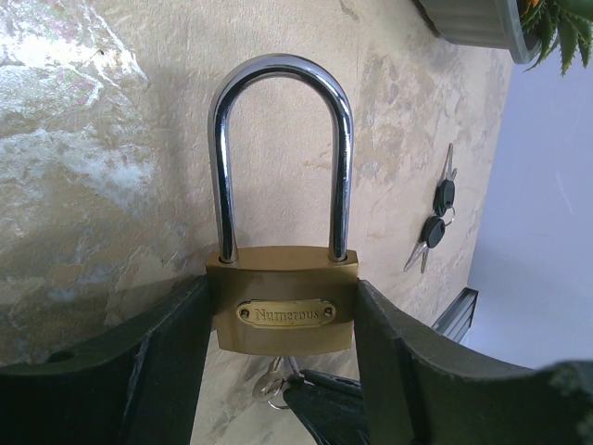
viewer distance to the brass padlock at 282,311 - 13.8 cm
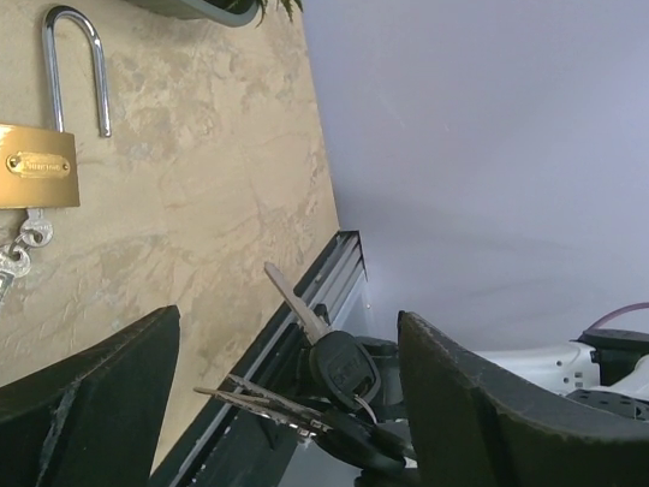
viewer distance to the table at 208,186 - 42.8 cm
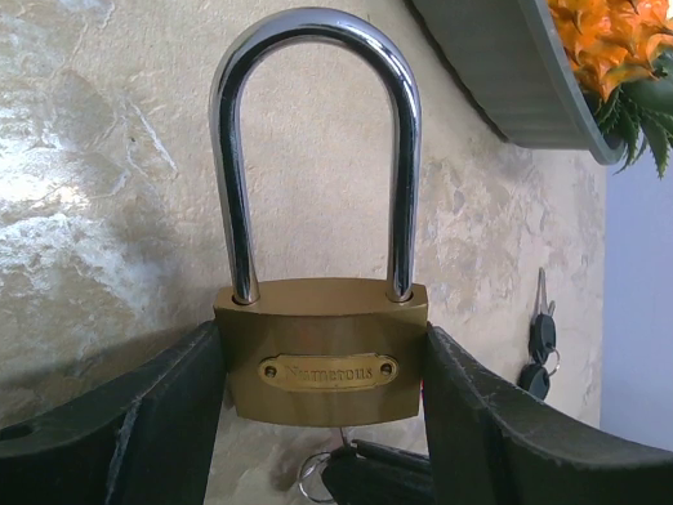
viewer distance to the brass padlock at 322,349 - 13.5 cm
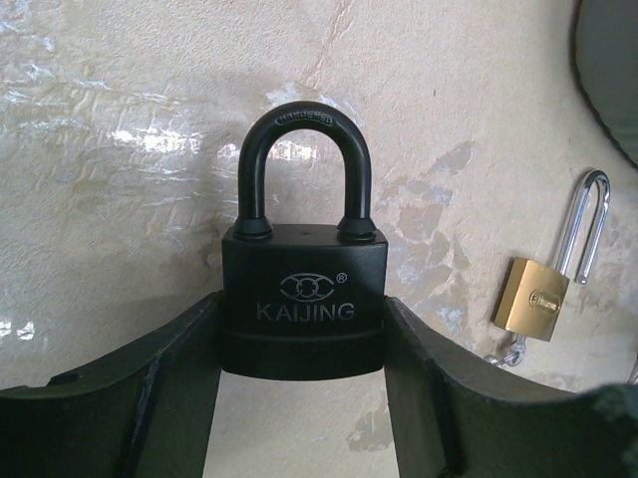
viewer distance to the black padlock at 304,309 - 11.9 cm
